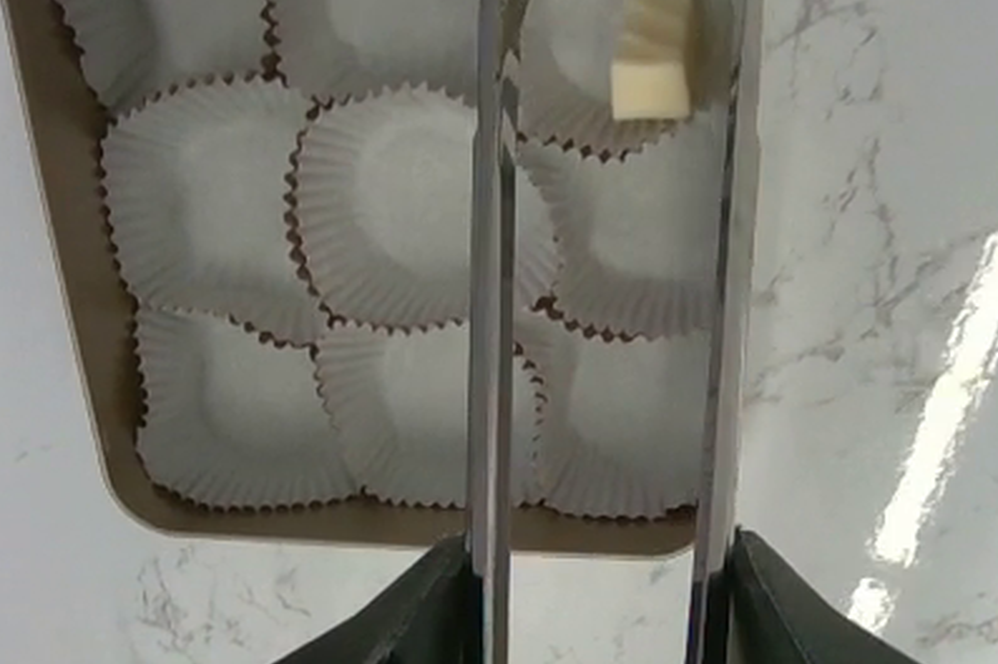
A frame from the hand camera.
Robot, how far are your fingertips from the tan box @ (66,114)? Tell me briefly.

22.0 centimeters from the fingertips.

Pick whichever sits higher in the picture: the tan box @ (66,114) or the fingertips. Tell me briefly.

The tan box @ (66,114) is higher in the picture.

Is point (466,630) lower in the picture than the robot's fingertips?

Yes.

